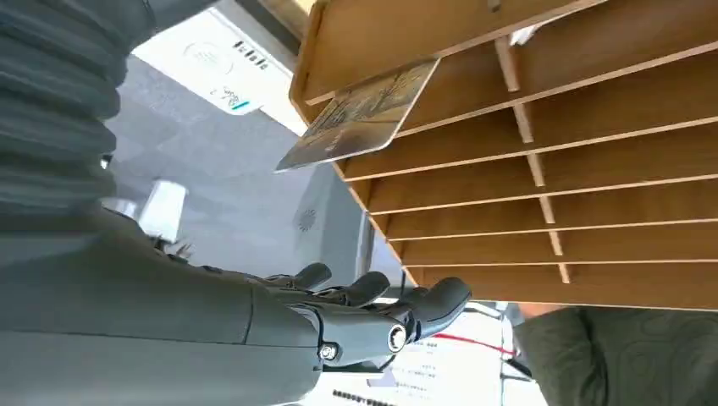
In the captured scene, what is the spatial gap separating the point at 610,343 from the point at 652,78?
2.113ft

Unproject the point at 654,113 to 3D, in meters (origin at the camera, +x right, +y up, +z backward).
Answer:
(0.109, 0.034, -0.134)

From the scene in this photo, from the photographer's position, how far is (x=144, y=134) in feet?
6.920

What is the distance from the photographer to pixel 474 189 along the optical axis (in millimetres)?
192

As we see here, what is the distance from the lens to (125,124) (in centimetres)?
201.8

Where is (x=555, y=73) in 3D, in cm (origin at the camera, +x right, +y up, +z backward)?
(7.3, 5.0, -13.7)

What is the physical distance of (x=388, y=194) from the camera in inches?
8.84

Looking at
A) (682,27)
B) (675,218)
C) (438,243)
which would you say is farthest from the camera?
(438,243)

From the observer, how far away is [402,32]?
16.0 cm

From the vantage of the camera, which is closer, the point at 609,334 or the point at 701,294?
the point at 701,294

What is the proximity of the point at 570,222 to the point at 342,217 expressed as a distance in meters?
1.251

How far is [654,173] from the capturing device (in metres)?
0.148

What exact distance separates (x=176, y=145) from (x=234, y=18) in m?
2.272

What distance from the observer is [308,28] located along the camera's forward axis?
0.202 meters

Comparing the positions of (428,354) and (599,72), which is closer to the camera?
(599,72)

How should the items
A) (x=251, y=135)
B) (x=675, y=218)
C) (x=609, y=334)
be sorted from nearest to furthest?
(x=675, y=218) → (x=609, y=334) → (x=251, y=135)

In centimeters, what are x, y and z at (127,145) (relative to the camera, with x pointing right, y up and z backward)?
(-147.2, 37.8, -230.1)

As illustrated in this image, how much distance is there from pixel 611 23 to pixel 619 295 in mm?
146

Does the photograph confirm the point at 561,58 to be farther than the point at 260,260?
No

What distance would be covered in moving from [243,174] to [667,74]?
2532 mm

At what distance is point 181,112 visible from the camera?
1815 millimetres

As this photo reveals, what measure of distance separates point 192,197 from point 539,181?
3.315m

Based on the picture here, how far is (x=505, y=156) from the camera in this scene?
16.4 centimetres
